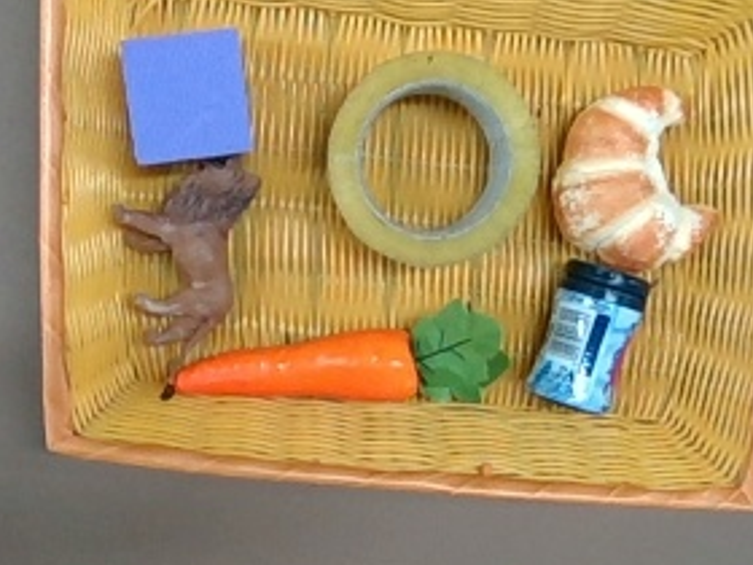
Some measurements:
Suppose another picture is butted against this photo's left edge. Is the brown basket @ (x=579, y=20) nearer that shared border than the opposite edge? no
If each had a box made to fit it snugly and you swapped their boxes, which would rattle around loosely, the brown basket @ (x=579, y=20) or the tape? the tape
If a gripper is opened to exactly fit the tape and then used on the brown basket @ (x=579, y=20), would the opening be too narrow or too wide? too narrow
